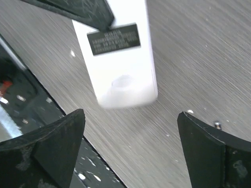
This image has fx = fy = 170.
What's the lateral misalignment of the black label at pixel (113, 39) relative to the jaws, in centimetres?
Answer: Left: 1.2 centimetres
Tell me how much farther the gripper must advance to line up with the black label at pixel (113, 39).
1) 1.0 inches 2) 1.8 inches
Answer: 1)
